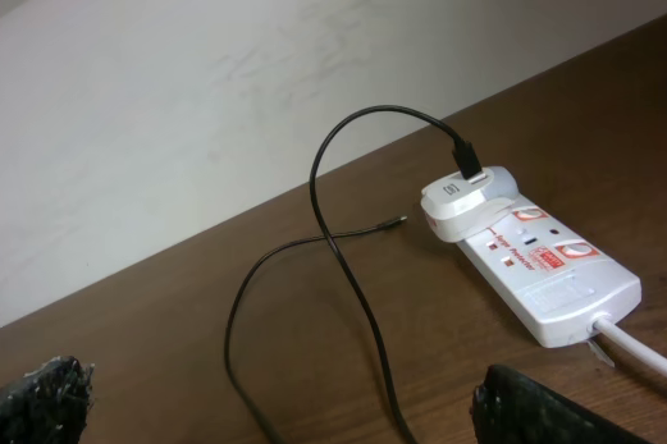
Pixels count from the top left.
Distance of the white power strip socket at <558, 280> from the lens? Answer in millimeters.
Its depth is about 260mm.
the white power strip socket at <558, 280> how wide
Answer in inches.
2.7in
